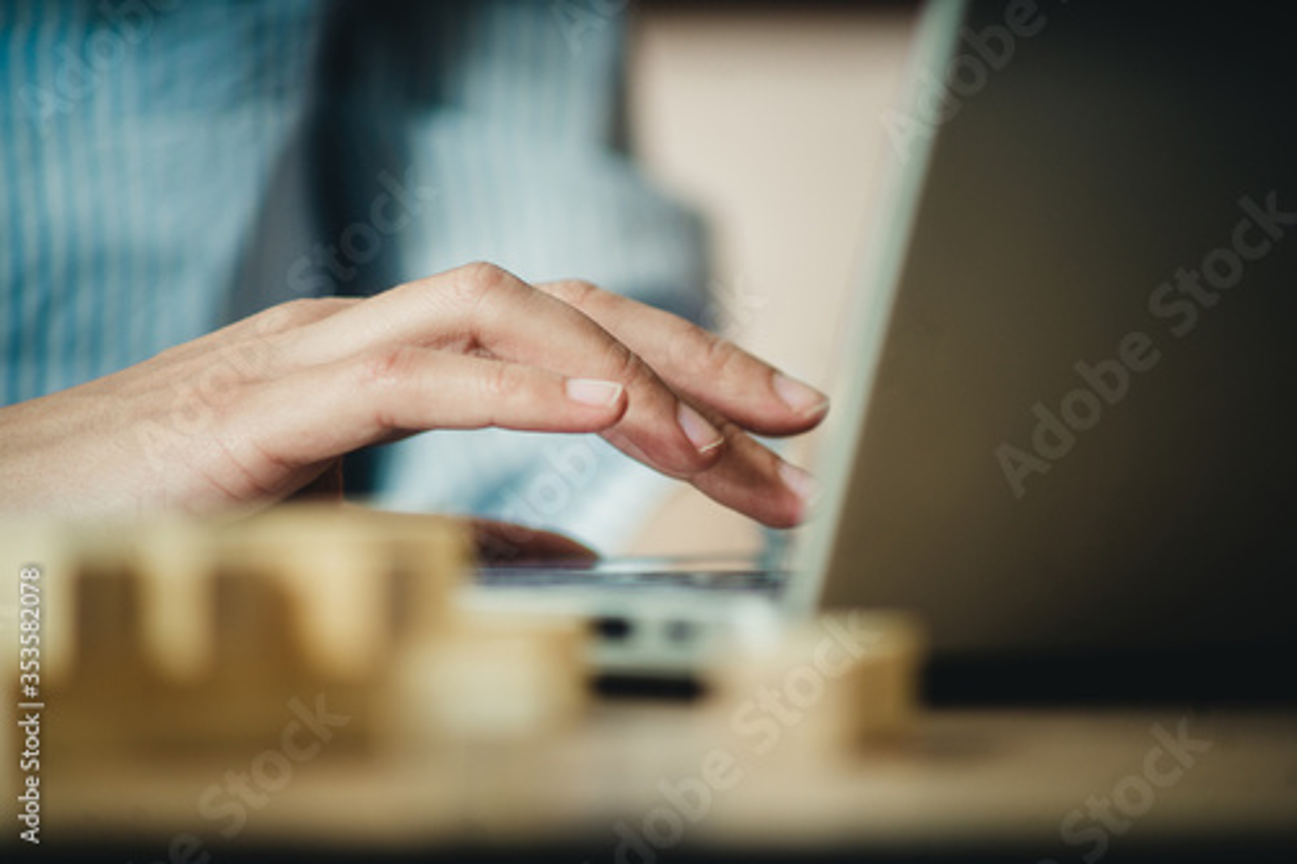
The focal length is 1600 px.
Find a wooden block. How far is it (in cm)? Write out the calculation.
Position in the image: (828, 681)
Edges: (717, 694), (919, 670)
Size in the image = √((919 − 717)² + (694 − 670)²) = 203 px
True size ≈ 3.8 cm
Distance from the camera = focal length × true size / size in the image = 1600 × 3.8 / 203 = 30.0 cm
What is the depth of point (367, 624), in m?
0.33
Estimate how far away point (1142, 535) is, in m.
0.29
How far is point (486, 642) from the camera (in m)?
0.36
